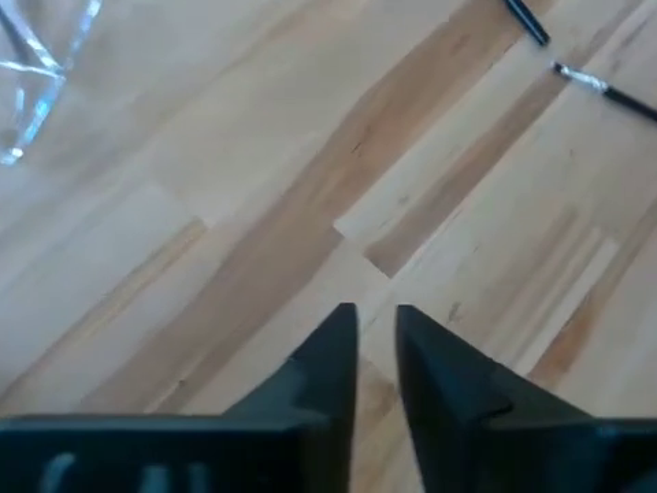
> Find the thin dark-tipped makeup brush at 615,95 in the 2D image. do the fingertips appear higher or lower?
lower
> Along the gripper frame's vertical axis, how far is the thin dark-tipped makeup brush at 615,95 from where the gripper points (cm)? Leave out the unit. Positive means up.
5.3
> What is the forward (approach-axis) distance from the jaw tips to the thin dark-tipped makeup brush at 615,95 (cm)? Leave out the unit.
20.7
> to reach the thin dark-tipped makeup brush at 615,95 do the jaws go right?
yep
